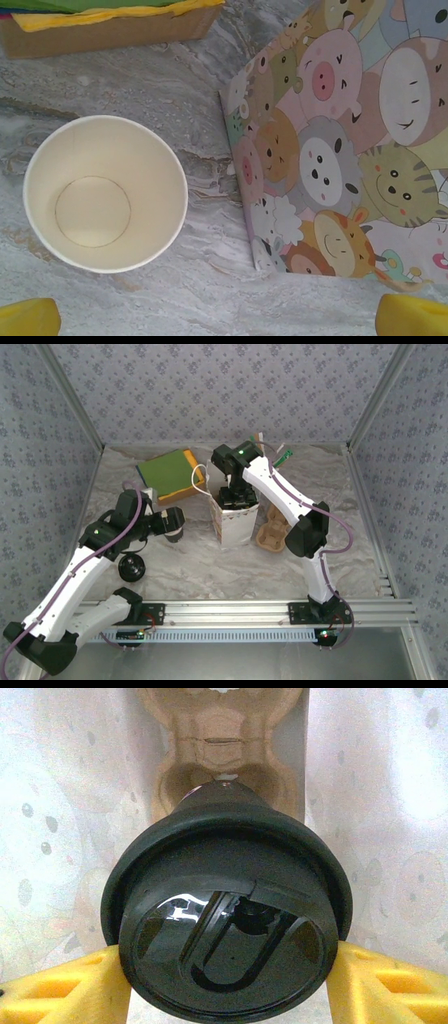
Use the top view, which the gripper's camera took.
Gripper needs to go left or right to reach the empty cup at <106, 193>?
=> left
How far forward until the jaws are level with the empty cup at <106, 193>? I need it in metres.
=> 0.179 m
